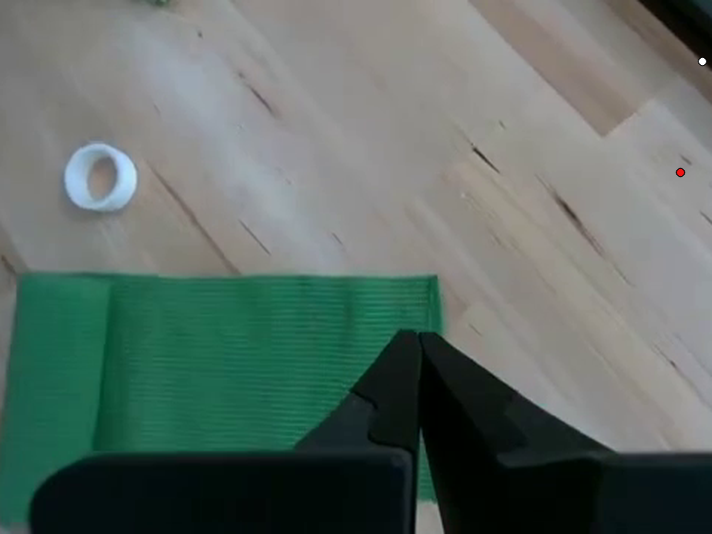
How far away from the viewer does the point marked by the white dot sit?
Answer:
The depth is 0.208 metres.
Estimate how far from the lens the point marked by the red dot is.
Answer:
Estimated at 0.205 metres.
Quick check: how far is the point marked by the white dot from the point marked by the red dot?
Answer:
Roughly 0.052 metres.
